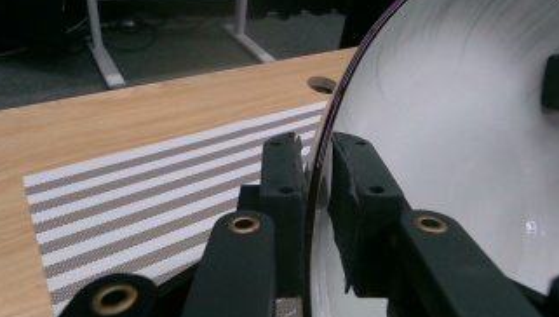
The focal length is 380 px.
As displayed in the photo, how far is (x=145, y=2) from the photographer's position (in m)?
2.053

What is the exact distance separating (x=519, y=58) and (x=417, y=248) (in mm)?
131

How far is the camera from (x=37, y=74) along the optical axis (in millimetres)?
1542

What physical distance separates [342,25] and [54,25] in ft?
5.682

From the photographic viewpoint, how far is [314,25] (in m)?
2.414

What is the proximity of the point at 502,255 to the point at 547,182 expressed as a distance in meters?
0.042

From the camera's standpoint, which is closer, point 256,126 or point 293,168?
point 293,168

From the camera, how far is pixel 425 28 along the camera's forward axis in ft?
0.413

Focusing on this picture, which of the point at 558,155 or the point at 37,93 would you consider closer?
the point at 558,155

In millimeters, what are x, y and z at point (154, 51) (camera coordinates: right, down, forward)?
(-614, -525, 1831)

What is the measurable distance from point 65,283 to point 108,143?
0.520 ft

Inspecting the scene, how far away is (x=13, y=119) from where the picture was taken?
1.301ft

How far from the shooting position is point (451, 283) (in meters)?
0.055

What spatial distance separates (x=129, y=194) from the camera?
348 millimetres

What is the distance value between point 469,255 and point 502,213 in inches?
5.05

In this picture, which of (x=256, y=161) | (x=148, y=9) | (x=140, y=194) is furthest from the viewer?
(x=148, y=9)

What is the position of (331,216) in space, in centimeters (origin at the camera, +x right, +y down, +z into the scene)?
(1.3, 1.5, 9.6)

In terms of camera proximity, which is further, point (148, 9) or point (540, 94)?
point (148, 9)

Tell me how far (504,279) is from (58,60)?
193.2cm

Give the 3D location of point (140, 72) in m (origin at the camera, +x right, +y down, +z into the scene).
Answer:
(-0.620, -0.384, 1.667)

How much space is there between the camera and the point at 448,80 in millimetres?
146

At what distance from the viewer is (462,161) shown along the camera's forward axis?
160 mm

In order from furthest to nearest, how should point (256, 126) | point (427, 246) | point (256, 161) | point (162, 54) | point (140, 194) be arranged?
point (162, 54) → point (256, 126) → point (256, 161) → point (140, 194) → point (427, 246)
